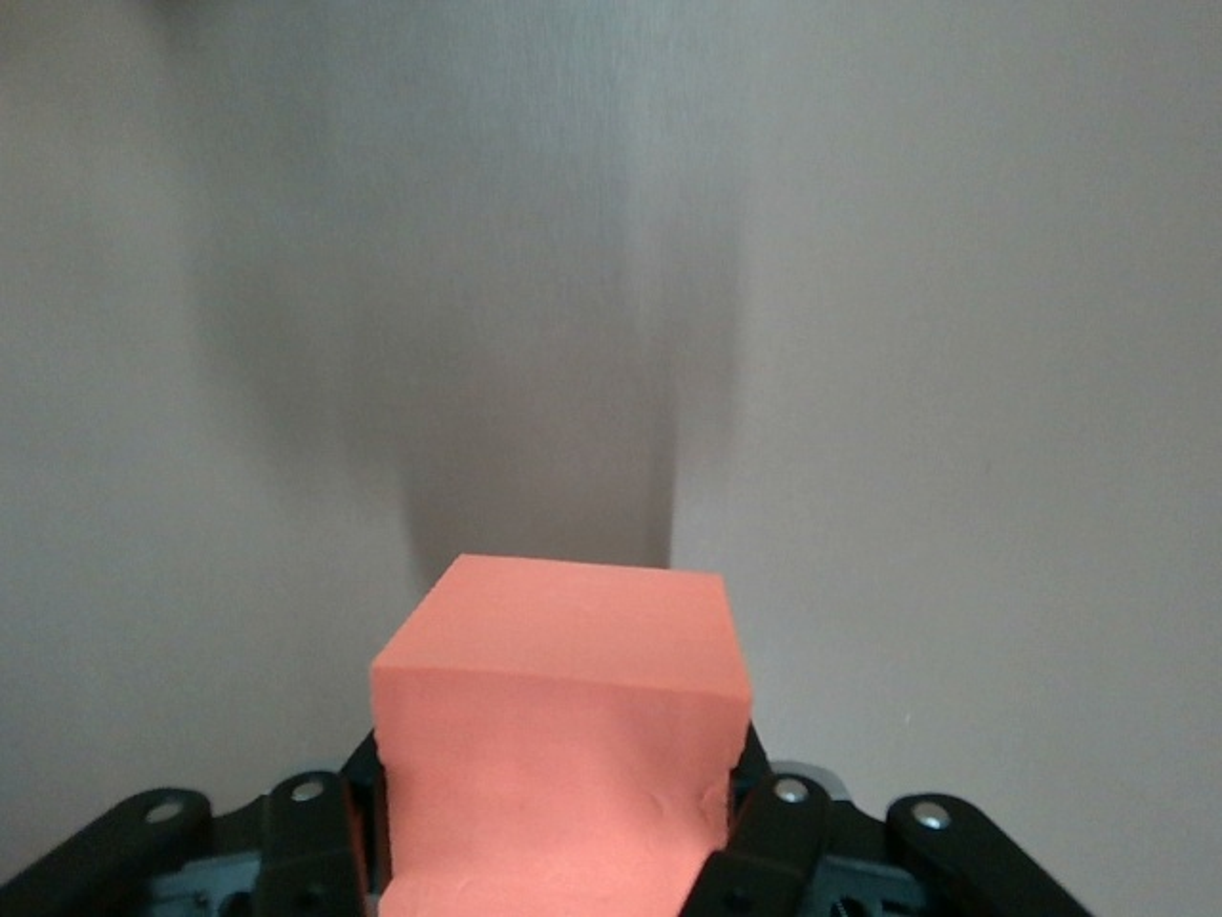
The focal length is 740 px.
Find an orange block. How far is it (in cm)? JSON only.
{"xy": [562, 705], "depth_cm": 11.7}
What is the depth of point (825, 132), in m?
0.201
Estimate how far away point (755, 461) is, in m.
0.215
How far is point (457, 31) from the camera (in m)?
0.188
